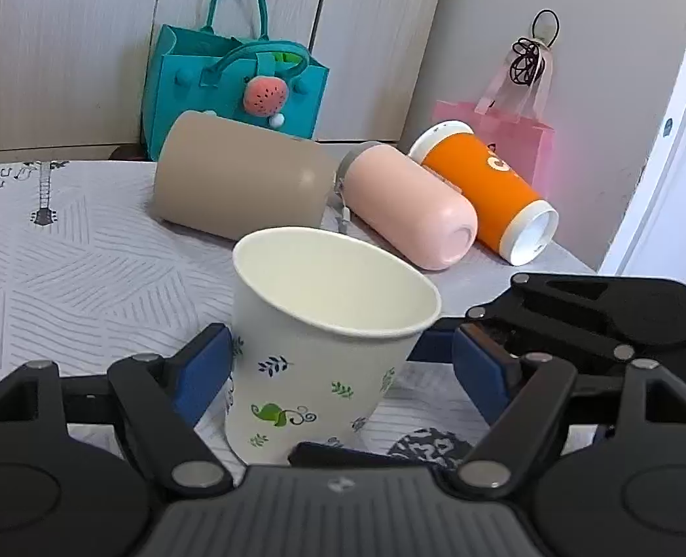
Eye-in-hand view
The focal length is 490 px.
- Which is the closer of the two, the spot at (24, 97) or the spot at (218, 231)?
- the spot at (218, 231)
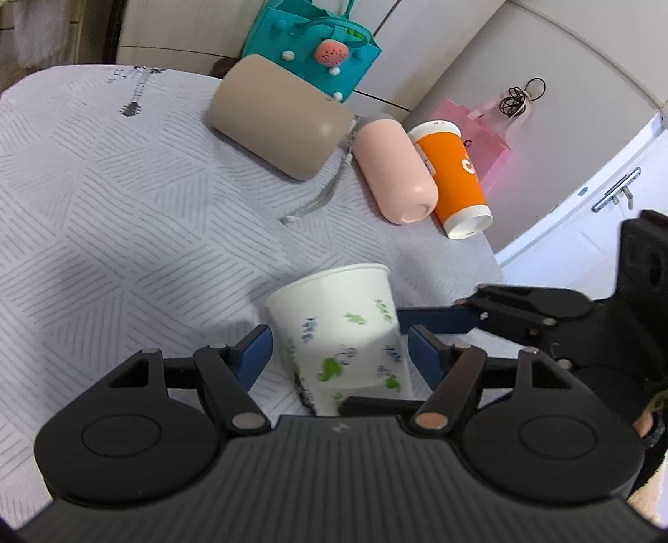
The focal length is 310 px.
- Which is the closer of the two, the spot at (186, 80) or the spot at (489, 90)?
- the spot at (186, 80)
